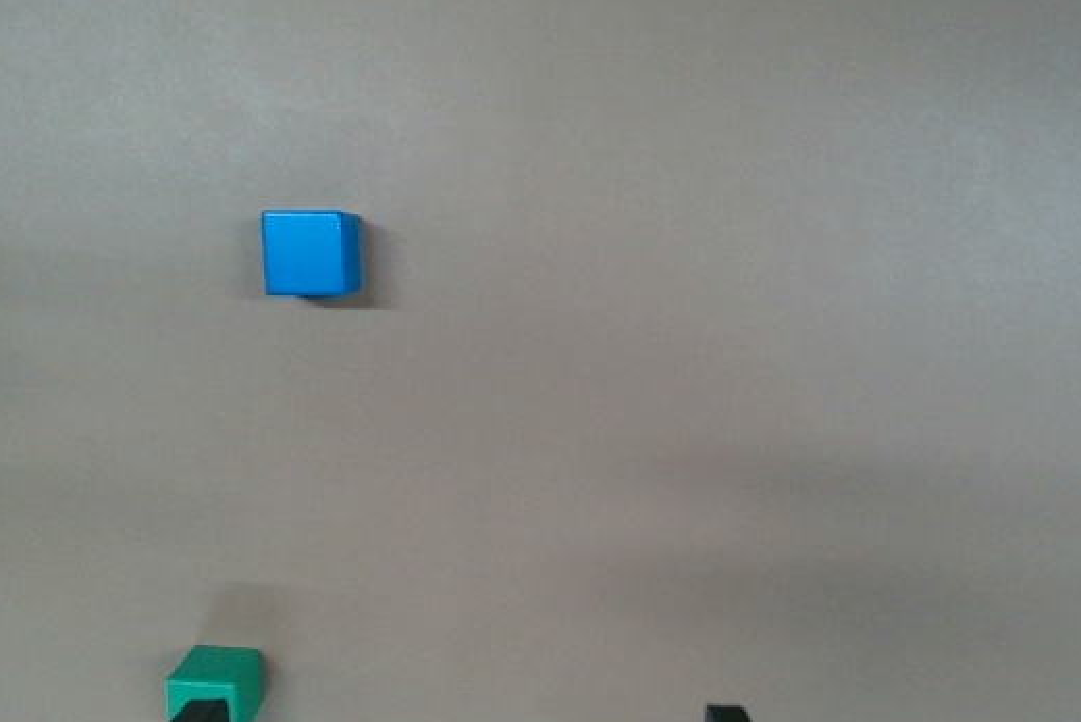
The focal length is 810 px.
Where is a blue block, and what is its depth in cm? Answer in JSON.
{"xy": [312, 261], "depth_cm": 48.1}
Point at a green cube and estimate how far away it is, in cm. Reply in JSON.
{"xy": [213, 673], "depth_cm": 56.3}
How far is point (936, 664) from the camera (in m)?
0.599
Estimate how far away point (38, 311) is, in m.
0.535
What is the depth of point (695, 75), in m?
0.503
